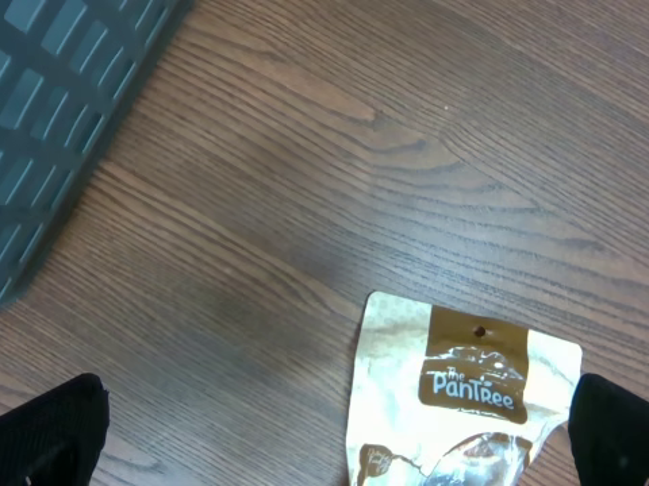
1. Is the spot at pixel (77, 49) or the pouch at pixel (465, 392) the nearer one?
spot at pixel (77, 49)
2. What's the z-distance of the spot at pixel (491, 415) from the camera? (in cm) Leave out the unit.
27.1
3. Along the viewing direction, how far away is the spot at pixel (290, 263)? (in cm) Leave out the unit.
30.3
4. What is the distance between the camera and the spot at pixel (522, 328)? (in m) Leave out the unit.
0.302
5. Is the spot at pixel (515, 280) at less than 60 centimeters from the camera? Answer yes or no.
Yes
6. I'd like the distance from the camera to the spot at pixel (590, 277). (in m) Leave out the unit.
0.305
